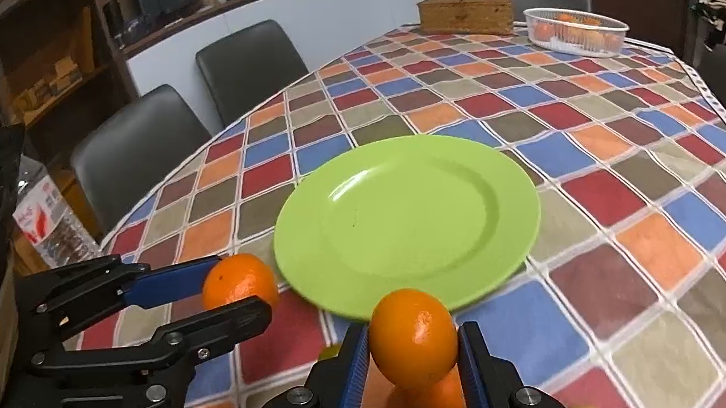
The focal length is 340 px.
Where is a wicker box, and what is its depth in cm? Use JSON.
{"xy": [443, 15], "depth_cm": 78.3}
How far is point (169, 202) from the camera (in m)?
0.39
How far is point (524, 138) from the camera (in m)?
0.37
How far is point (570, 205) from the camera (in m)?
0.28
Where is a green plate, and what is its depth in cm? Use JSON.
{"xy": [436, 215], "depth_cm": 28.4}
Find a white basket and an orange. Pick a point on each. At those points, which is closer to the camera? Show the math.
White basket: pixel (576, 38), depth ≈ 58.8 cm
Orange: pixel (412, 336), depth ≈ 11.0 cm
Comparison: 11.0 < 58.8
Closer: orange
